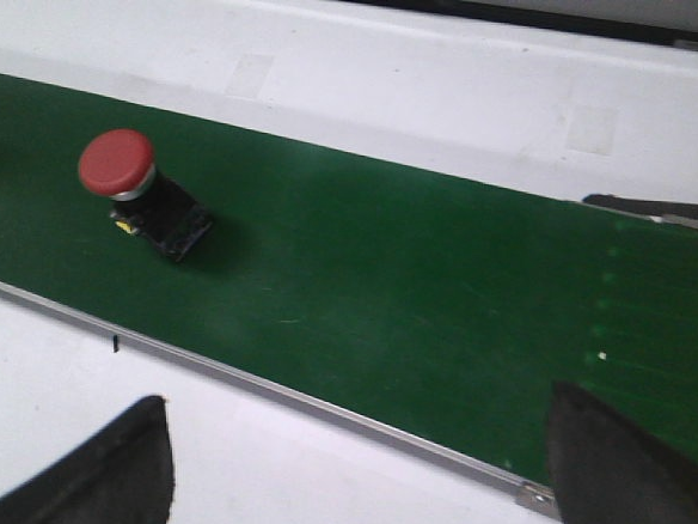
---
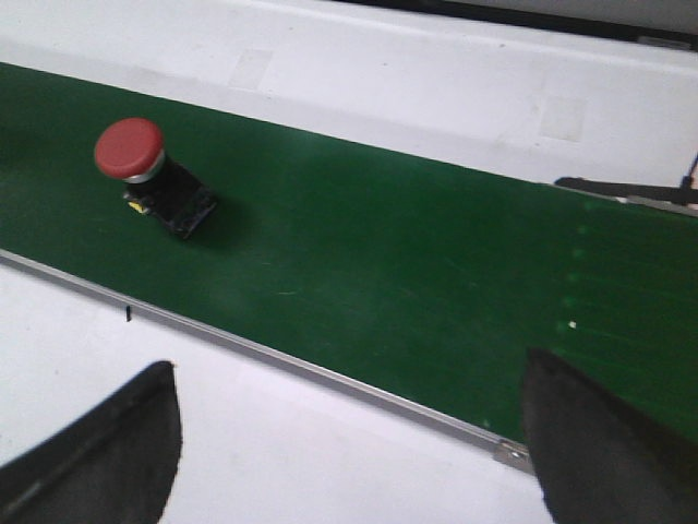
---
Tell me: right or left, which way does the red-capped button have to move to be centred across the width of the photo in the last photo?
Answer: right
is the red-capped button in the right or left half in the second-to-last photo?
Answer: left
